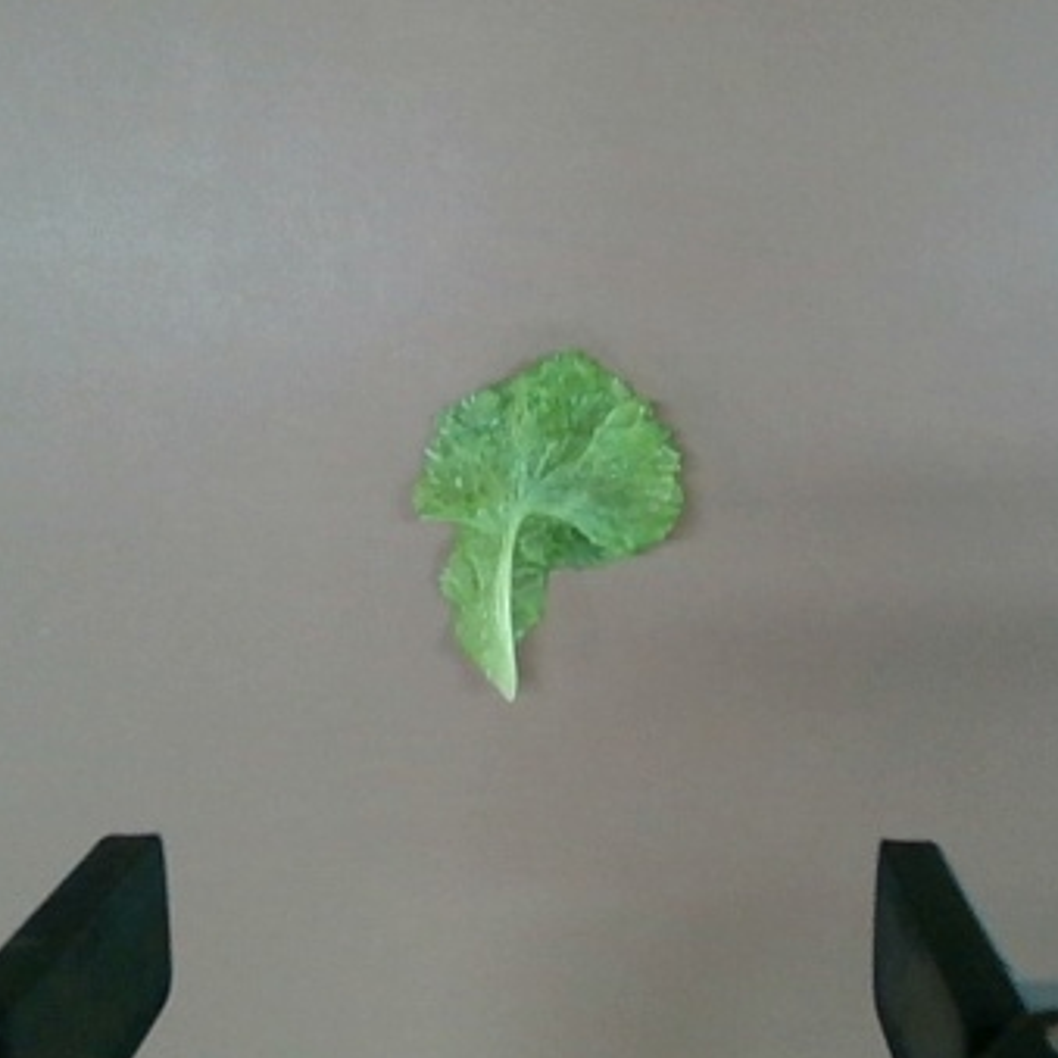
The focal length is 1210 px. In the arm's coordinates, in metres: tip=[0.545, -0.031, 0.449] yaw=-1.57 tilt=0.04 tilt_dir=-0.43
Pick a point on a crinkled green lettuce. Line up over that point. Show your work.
Crinkled green lettuce: pixel (557, 463)
Going straight down, the gripper lands at: (565, 527)
Gap right in the image ~ -0.003 m
Gap up in the image ~ 0.033 m
Image right, in the arm's axes = (cos(yaw), sin(yaw)) = (cos(-1.57), sin(-1.57)) = (0.001, -1.000)
Image up, in the arm's axes = (-sin(yaw), cos(yaw)) = (1.000, 0.001)
Move = gap right * image right + gap up * image up = -0.003 * (0.001, -1.000) + 0.033 * (1.000, 0.001) = (0.033, 0.003) m
Goal = tip + move = (0.545, -0.031) + (0.033, 0.003) = (0.578, -0.028) m
Length of the move = sqrt(0.033**2 + 0.003**2) = 0.033 m
Lined up to begin with (within 0.02 m)? 0.033 >= 0.02, so no
